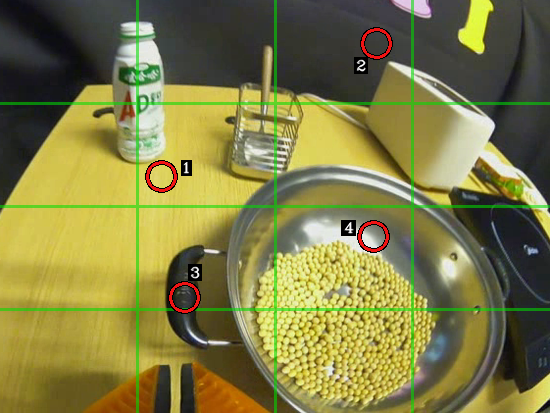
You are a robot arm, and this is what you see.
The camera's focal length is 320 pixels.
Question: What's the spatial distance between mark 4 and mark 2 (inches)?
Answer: 25.6 in.

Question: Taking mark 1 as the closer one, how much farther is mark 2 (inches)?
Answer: 13.2 in.

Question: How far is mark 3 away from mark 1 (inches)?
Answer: 9.1 in.

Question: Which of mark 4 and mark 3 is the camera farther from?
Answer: Mark 4.

